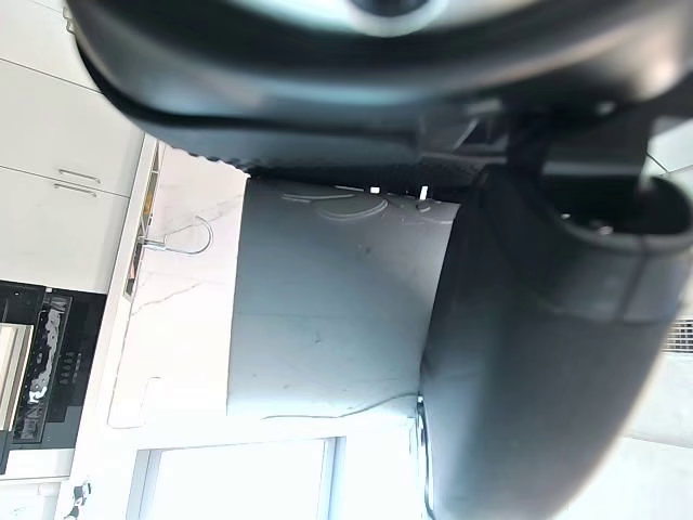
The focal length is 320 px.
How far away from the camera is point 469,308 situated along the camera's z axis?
0.191ft

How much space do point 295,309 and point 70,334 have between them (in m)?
1.625

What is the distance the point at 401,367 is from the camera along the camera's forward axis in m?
0.080

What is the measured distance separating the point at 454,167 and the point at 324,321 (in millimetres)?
44

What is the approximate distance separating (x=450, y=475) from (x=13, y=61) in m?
1.945

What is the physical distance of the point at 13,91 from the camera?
1.178 metres

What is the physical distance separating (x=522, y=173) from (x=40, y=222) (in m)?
1.712

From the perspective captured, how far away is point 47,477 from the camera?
117.1cm

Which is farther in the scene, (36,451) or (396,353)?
(36,451)

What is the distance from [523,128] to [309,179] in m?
0.047

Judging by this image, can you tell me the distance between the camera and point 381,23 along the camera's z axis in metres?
0.040

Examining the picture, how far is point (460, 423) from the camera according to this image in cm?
6.5

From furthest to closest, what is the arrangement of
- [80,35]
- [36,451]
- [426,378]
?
[36,451] > [426,378] > [80,35]

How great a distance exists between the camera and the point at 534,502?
64 mm

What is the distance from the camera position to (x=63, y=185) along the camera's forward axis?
1.252m

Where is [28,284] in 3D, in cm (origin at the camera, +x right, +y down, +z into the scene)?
(-123.8, 3.5, 118.4)

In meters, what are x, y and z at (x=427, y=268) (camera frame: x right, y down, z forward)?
(0.016, -0.002, 0.082)

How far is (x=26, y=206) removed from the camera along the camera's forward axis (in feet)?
3.911

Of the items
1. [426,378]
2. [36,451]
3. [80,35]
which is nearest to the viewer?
[80,35]

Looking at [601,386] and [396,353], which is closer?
[601,386]

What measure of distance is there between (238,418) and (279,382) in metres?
0.014

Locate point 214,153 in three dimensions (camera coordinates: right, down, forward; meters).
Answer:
(-0.029, -0.024, 0.064)

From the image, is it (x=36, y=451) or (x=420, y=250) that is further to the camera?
(x=36, y=451)
